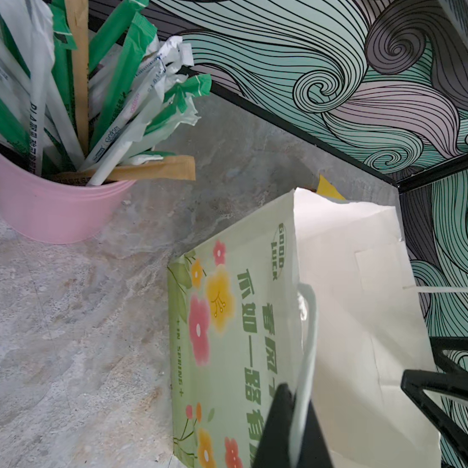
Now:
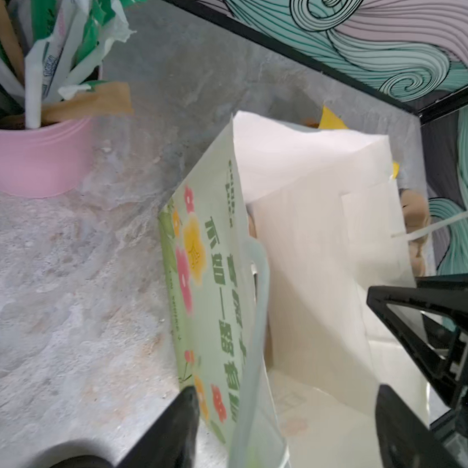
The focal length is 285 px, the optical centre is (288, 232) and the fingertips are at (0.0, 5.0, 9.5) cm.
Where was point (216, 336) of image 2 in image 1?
[238, 385]
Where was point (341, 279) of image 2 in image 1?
[352, 327]
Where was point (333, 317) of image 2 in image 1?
[342, 363]
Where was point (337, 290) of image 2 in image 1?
[348, 337]
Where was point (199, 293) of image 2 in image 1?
[219, 342]
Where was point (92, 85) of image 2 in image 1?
[164, 156]
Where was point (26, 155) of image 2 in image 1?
[70, 206]
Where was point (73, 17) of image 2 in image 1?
[147, 102]
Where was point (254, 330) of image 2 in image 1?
[298, 371]
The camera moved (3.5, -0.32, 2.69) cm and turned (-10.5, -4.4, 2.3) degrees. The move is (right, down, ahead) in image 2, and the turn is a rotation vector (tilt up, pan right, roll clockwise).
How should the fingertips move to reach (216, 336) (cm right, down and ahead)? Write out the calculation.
Same point in image 1: (238, 385)
Lens distortion: small
Corrected for the turn = (238, 385) rotated by (10.5, 4.4, -2.3) degrees = (268, 323)
Shift in x = 268 - 216 = 52 px
Pixels from centre = 268 - 288 = -20 px
Depth = (focal length × move right - pixels from centre × move ahead) / shift = (285 × 3.5 - (-20) × 2.69) / 52 = (997.5 - (-53.8)) / 52 = 1051.3 / 52 = 20.2 cm
Right of the camera ≈ -5.1 cm
Down from the camera ≈ 7.0 cm
Offset = (right, down, depth) - fingertips = (-5.1, 7.0, 20.2) - (0.0, 5.0, 9.5) = (-5.1, 2.0, 10.7) cm
Between the fingers? no
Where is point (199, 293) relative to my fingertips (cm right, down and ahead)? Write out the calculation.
Same point in image 1: (219, 342)
Lens distortion: small
Corrected for the turn = (219, 342) rotated by (10.5, 4.4, -2.3) degrees = (248, 286)
Shift in x = 248 - 199 = 49 px
Pixels from centre = 248 - 288 = -40 px
Depth = (focal length × move right - pixels from centre × move ahead) / shift = (285 × 3.5 - (-40) × 2.69) / 49 = (997.5 - (-107.6)) / 49 = 1105.1 / 49 = 22.6 cm
Right of the camera ≈ -7.1 cm
Down from the camera ≈ 4.6 cm
Offset = (right, down, depth) - fingertips = (-7.1, 4.6, 22.6) - (0.0, 5.0, 9.5) = (-7.1, -0.4, 13.1) cm
Between the fingers? no
